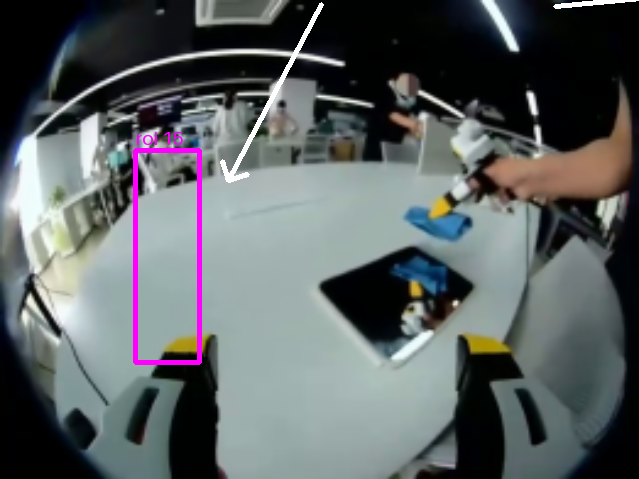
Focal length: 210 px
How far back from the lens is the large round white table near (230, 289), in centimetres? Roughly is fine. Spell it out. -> Twenty-nine centimetres.
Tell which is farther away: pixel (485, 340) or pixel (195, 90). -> Pixel (195, 90).
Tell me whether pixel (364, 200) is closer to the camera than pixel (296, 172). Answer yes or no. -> Yes.
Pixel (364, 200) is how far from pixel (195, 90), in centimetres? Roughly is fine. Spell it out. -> Six hundred twenty-four centimetres.
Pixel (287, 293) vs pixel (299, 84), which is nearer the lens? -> Pixel (287, 293).
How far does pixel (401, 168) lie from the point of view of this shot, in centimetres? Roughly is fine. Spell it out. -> One hundred thirty-seven centimetres.
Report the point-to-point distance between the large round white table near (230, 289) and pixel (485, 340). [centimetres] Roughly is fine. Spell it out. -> Thirty-one centimetres.
